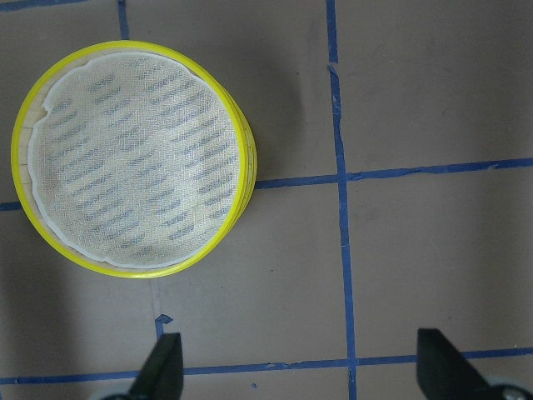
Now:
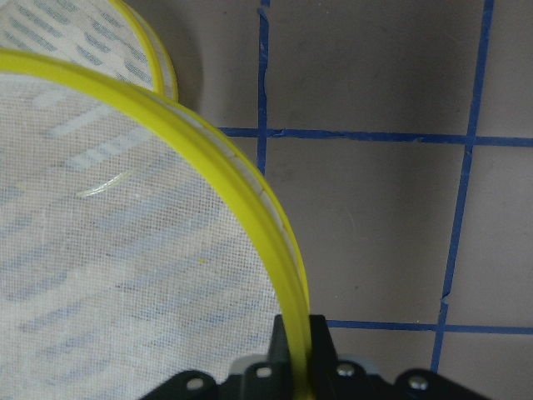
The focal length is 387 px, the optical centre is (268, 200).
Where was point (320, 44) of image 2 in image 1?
[388, 90]
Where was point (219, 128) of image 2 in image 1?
[301, 178]
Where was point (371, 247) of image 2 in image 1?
[460, 276]
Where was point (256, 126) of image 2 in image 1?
[335, 172]
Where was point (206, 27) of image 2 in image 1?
[281, 88]
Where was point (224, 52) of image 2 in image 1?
[299, 108]
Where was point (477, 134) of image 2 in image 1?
out of view
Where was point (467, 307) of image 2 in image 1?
out of view
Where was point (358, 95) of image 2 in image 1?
[430, 132]
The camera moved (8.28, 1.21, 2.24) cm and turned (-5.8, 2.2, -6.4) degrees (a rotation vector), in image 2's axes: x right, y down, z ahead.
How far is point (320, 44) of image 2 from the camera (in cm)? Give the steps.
In image 1: (388, 90)
Lens distortion: small
With the camera's turn undone = (388, 90) rotated by (5.8, -2.2, 6.4) degrees = (389, 62)
Parallax in x = 389 - 320 = 69 px
Pixels from centre = 389 - 268 = 121 px
Depth = (focal length * move right - pixels from centre * move ahead) / parallax = (387 * 8.28 - 121 * 2.24) / 69 = (3204.36 - 271.04) / 69 = 2933.32 / 69 = 42.5 cm
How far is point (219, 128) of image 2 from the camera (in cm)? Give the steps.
In image 1: (301, 178)
Lens distortion: small
With the camera's turn undone = (301, 178) rotated by (5.8, -2.2, 6.4) degrees = (291, 142)
Parallax in x = 291 - 219 = 72 px
Pixels from centre = 291 - 268 = 23 px
Depth = (focal length * move right - pixels from centre * move ahead) / parallax = (387 * 8.28 - 23 * 2.24) / 72 = (3204.36 - 51.52) / 72 = 3152.84 / 72 = 43.8 cm
